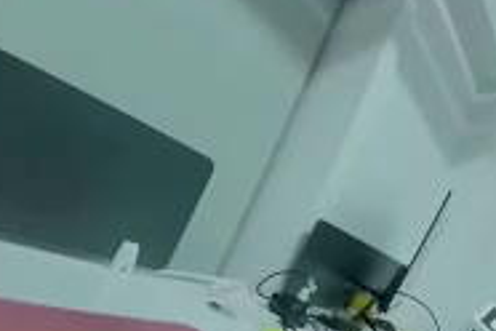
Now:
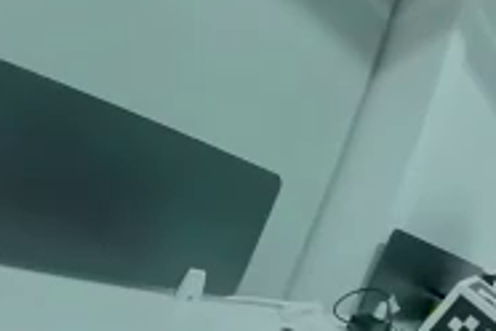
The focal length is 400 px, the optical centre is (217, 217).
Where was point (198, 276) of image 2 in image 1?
[132, 248]
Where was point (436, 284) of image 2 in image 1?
[358, 275]
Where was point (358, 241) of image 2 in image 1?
[285, 228]
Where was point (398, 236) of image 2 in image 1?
[322, 226]
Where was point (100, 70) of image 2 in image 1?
[50, 50]
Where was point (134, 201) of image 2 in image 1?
[76, 174]
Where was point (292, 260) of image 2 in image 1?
[222, 245]
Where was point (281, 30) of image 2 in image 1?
[226, 26]
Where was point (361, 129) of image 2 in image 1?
[295, 125]
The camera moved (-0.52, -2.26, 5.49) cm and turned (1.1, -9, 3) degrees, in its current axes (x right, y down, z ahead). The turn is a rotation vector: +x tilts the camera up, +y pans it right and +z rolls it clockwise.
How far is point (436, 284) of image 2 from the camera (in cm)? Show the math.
In image 1: (358, 275)
Lens distortion: too large to triangulate
Depth ≈ 116.8 cm
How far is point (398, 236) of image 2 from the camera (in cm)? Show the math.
In image 1: (322, 226)
Lens distortion: too large to triangulate
Depth ≈ 97.7 cm
